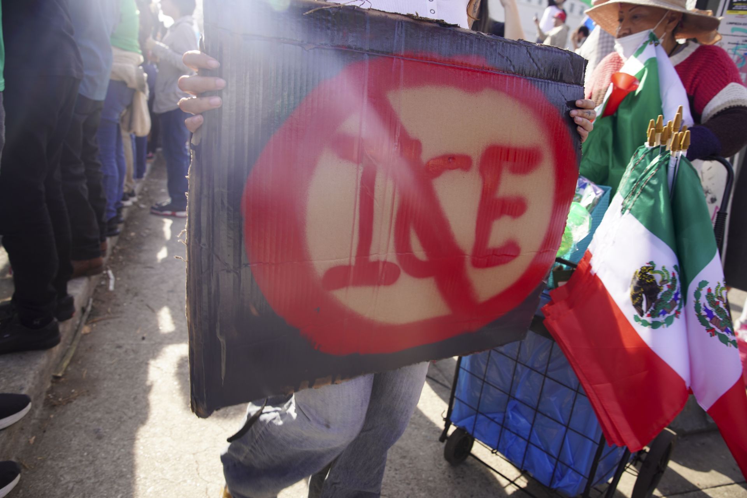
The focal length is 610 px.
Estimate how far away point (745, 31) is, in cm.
338.8
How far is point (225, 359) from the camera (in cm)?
149.7
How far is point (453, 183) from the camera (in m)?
1.616
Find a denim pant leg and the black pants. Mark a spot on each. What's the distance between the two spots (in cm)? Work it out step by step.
Denim pant leg: at (113, 143), depth ≈ 373.0 cm
Black pants: at (84, 179), depth ≈ 296.9 cm
Difference in the image plane ≈ 35.6 cm
Depth difference = 373.0 - 296.9 = 76.1 cm
Distance = √(difference in the image plane² + depth difference²) = √(35.6² + 76.1²) = 84.0 cm
